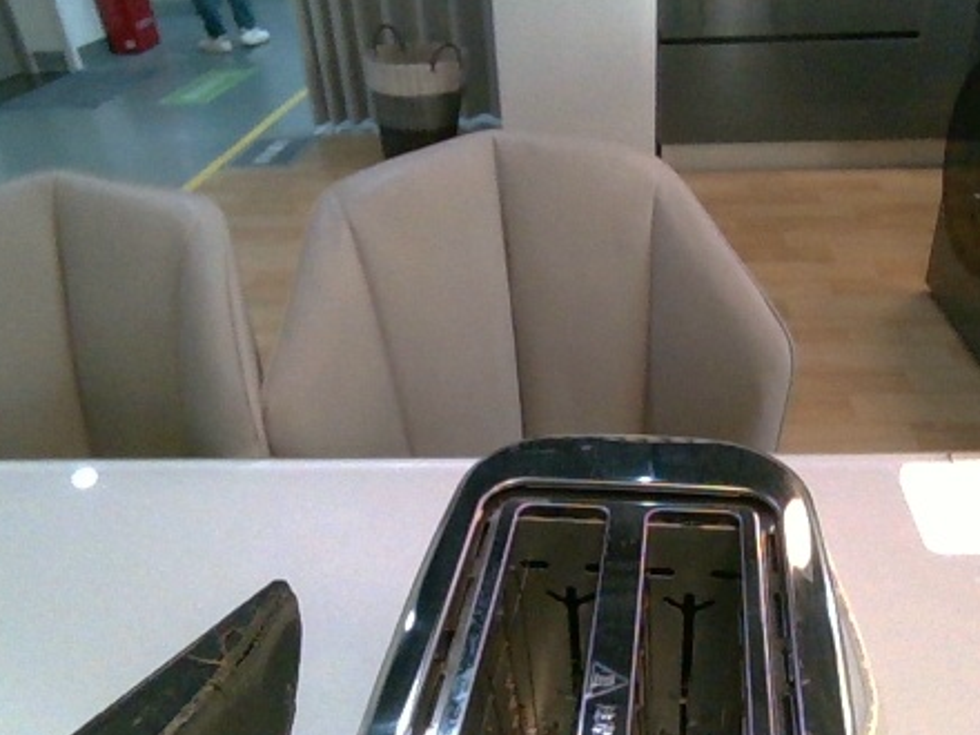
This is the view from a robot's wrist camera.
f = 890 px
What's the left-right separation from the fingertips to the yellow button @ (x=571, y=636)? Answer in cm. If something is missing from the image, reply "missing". missing
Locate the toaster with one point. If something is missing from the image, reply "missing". (x=613, y=680)
